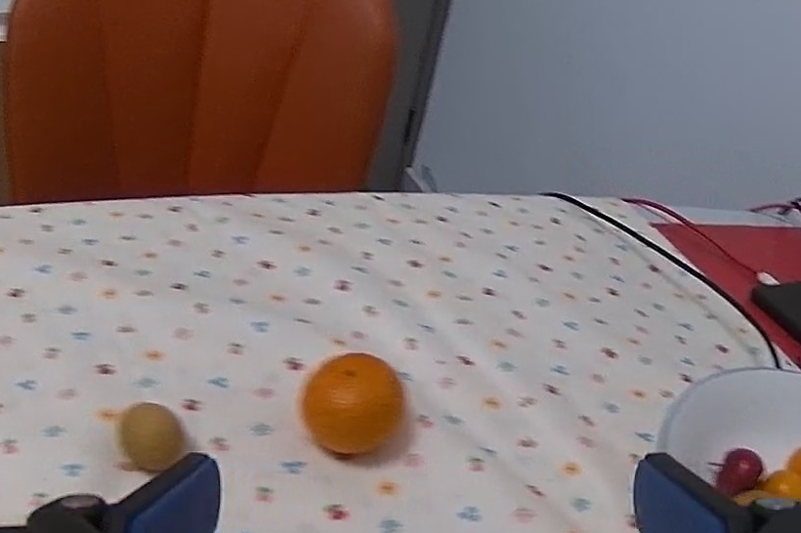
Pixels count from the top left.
the orange seen at column 350, row 403 est. width = 4.2 cm.
Euclidean distance the small fruit seen at column 148, row 430 to the orange seen at column 350, row 403 = 8.0 cm.
the small fruit seen at column 148, row 430 depth (from camera) = 26.2 cm.
